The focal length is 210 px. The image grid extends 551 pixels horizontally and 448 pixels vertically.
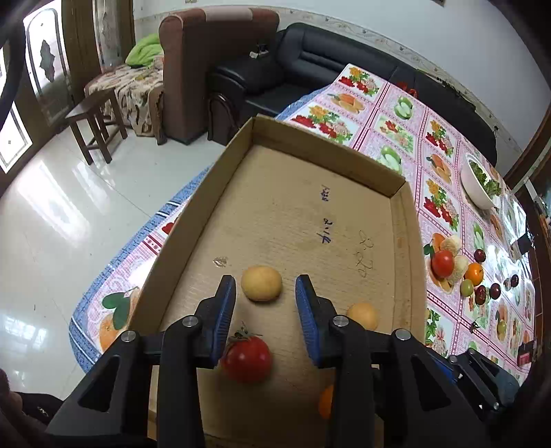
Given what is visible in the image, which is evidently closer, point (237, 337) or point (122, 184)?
point (237, 337)

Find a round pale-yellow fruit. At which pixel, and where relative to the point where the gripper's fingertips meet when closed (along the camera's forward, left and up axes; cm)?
(261,283), offset (0.9, 0.2, -0.4)

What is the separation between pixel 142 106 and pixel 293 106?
1382mm

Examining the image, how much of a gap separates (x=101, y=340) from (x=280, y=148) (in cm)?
27.3

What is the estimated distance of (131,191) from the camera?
112.6 cm

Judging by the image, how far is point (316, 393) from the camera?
0.12 meters

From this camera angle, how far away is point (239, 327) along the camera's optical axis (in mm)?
141

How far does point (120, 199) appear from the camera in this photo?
108.9 centimetres

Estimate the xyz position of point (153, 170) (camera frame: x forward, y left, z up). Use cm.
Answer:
(122.4, 73.6, 36.9)

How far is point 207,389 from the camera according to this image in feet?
0.37

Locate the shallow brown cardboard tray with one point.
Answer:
[406,241]

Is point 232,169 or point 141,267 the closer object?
point 141,267

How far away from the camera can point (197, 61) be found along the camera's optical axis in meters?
0.88

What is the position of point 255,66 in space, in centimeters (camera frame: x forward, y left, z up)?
(104.1, 5.9, 98.8)

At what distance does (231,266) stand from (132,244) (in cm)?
10.0

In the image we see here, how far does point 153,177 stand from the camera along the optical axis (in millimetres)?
1193

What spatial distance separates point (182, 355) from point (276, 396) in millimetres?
104

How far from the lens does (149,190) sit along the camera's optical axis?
3.749 ft

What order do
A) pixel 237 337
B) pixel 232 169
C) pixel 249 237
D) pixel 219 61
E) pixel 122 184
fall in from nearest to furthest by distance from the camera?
pixel 237 337
pixel 249 237
pixel 232 169
pixel 219 61
pixel 122 184
